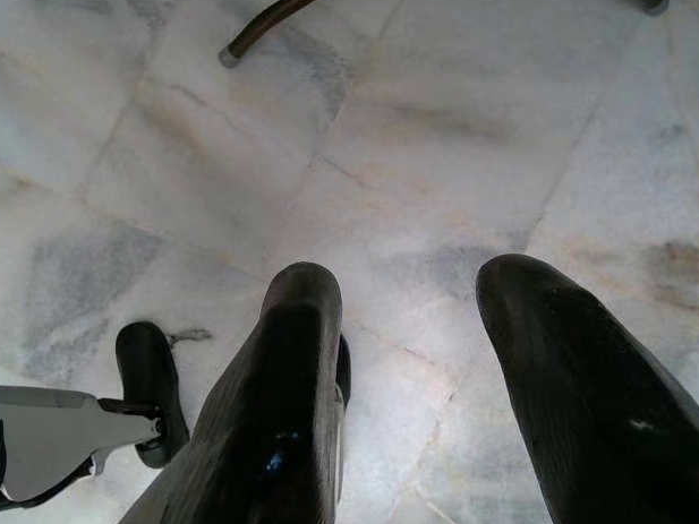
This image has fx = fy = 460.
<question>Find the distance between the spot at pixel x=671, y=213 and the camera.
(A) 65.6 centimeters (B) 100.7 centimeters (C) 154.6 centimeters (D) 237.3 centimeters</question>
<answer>A</answer>
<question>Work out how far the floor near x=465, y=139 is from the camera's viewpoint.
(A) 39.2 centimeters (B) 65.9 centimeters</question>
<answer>B</answer>
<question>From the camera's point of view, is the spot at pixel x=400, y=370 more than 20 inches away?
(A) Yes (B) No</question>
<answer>A</answer>
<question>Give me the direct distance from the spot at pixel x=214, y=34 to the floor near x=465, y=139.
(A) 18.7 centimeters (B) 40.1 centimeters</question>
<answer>B</answer>
